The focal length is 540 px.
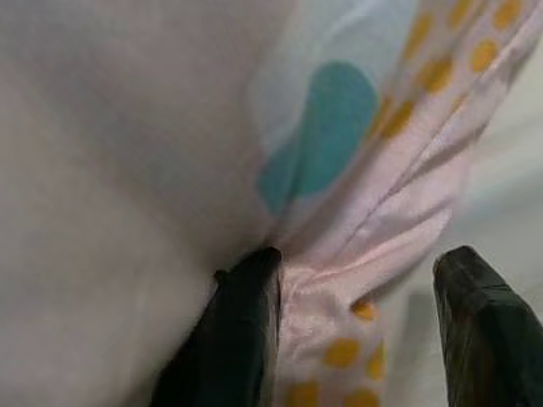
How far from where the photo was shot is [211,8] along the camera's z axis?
0.065 metres

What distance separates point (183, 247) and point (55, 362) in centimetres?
2.1

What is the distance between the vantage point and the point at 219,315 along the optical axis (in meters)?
0.077

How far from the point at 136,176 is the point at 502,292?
5.7 centimetres

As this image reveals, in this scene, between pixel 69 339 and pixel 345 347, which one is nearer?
pixel 69 339

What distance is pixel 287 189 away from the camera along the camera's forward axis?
0.303 feet

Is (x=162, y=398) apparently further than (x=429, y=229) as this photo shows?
No

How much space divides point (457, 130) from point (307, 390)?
0.212ft

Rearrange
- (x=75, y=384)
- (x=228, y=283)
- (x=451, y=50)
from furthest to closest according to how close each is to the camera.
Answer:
(x=451, y=50)
(x=228, y=283)
(x=75, y=384)

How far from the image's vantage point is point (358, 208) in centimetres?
11.2

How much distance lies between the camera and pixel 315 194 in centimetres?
11.3

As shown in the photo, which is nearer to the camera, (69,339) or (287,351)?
(69,339)

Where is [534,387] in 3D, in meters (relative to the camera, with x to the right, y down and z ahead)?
(0.033, 0.023, 0.067)

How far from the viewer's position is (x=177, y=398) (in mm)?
67

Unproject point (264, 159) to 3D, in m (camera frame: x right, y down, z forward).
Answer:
(-0.001, -0.006, 0.077)

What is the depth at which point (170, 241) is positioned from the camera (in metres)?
0.073

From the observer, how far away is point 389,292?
119 millimetres

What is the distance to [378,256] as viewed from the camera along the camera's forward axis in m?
0.117

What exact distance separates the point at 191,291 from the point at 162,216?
1.2 centimetres

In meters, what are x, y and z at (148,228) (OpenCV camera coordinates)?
(-0.016, 0.003, 0.070)

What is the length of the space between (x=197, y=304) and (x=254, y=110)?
2.8 cm

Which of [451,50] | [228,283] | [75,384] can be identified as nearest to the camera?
[75,384]
